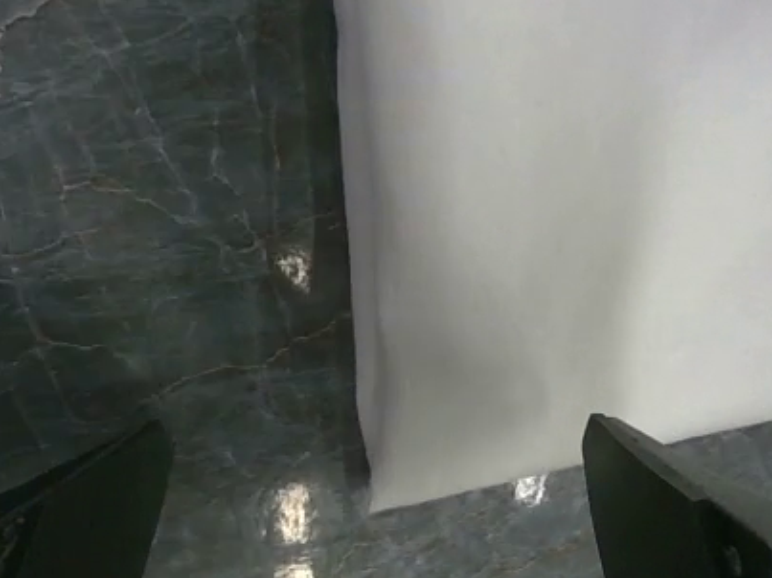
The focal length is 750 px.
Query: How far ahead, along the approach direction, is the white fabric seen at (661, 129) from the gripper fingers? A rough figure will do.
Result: 2 in
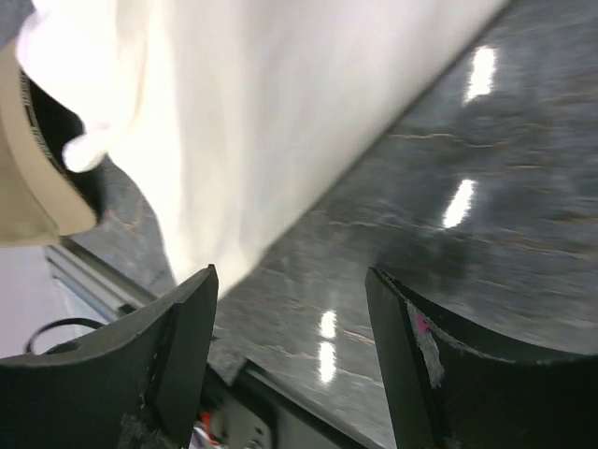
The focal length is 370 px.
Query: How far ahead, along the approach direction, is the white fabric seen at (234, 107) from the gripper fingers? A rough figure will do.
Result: 2 in
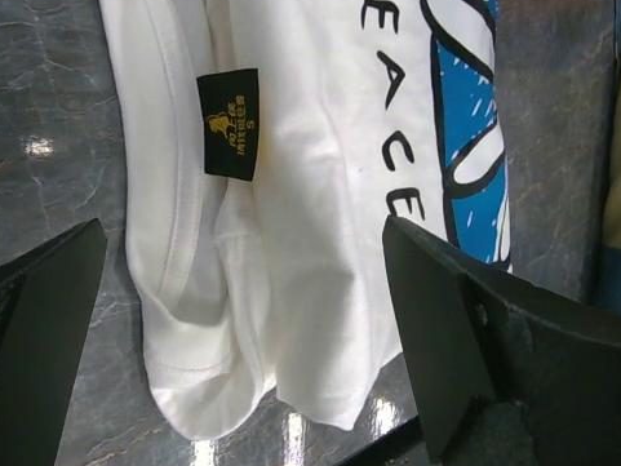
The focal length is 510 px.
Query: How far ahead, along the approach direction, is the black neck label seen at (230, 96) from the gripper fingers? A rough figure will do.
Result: 2 in
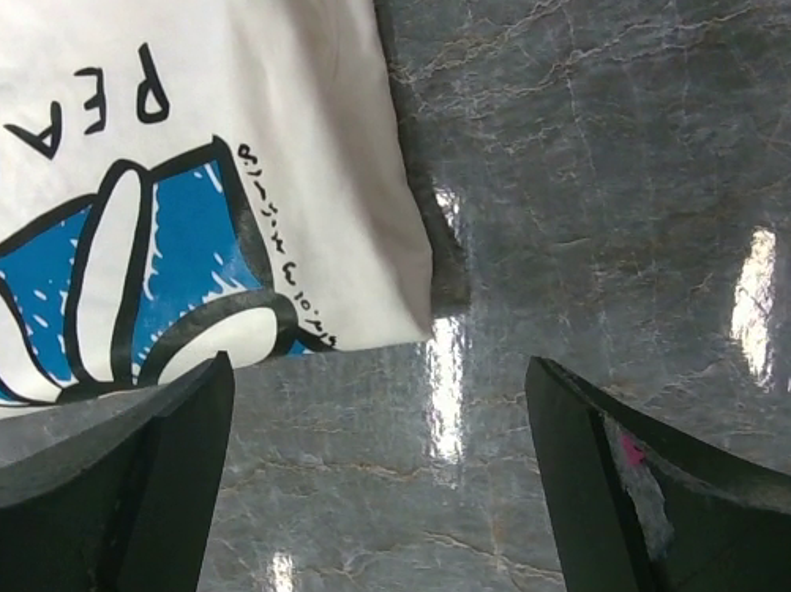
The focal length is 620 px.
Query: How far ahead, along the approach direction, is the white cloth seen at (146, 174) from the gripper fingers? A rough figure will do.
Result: 3 in
